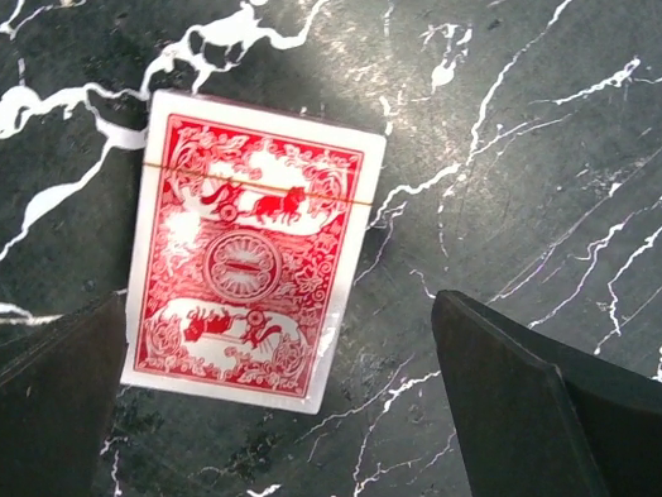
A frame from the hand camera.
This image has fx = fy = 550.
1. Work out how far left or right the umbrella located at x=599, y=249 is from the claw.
I can't spot any umbrella.
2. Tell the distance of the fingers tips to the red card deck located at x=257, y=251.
approx. 1.8 cm
